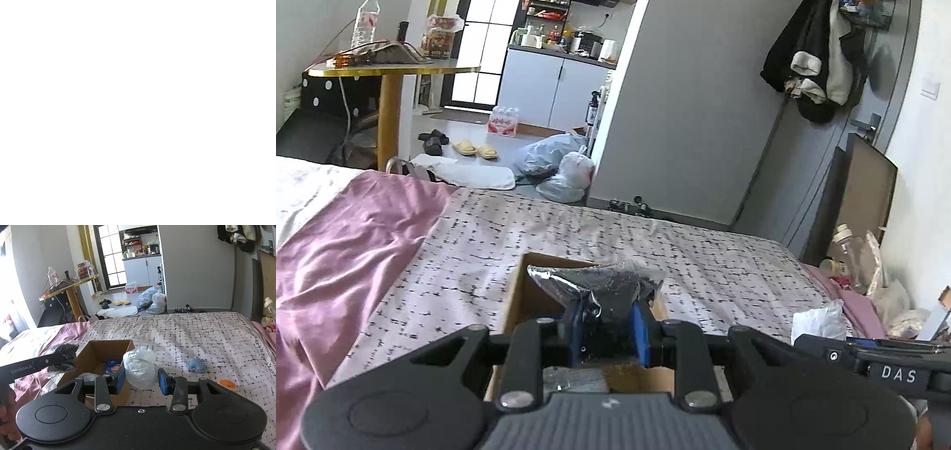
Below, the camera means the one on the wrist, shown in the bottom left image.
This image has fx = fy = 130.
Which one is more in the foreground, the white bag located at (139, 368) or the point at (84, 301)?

The white bag located at (139, 368).

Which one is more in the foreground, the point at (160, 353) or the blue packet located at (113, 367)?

The blue packet located at (113, 367).

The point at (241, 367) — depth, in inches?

About 12.9 in.

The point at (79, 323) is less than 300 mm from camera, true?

No.

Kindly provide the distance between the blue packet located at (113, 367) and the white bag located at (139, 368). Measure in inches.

About 10.7 in.

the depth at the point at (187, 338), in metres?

About 0.487 m.

